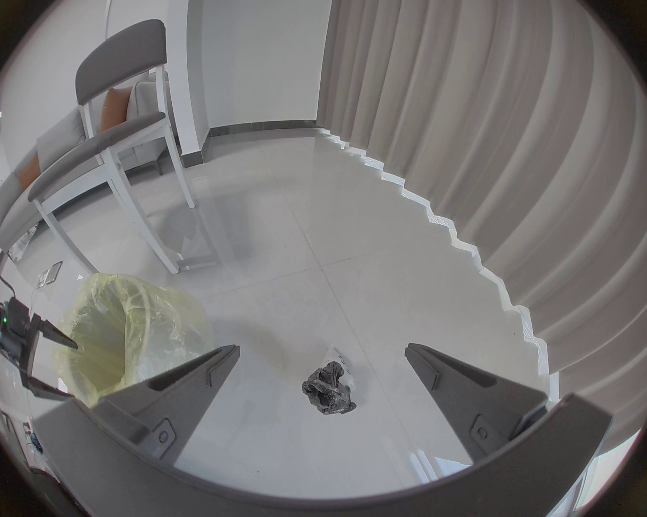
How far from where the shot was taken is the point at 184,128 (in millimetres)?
779

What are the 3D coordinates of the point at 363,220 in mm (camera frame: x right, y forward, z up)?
(170, 747, 159)

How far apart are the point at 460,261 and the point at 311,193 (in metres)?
0.745

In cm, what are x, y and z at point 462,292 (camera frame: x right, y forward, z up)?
(52.0, 56.6, -12.6)

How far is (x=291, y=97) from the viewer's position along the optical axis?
55.70 inches

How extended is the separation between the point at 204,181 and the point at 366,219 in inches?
35.33

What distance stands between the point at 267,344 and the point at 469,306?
67.4 centimetres

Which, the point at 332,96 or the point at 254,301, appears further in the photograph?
the point at 332,96

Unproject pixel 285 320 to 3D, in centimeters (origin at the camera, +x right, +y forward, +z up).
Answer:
(-10.0, 44.9, -16.1)

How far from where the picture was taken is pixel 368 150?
45.73 inches

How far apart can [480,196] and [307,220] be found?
74.6cm

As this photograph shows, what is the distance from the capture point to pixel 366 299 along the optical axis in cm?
51.3

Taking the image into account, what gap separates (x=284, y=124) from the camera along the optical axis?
1.624 m

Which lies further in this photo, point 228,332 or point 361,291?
point 361,291

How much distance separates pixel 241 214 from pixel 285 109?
5.127ft

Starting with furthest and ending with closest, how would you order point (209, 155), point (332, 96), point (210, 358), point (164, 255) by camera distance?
point (332, 96), point (209, 155), point (164, 255), point (210, 358)

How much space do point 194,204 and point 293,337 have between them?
0.733m

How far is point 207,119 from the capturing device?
1.248m

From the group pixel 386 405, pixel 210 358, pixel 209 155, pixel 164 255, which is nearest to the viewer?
pixel 210 358

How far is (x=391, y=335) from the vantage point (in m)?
0.452

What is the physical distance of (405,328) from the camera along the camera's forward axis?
0.467 meters

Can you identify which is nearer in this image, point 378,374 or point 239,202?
point 378,374

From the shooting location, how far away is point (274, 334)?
1.387ft
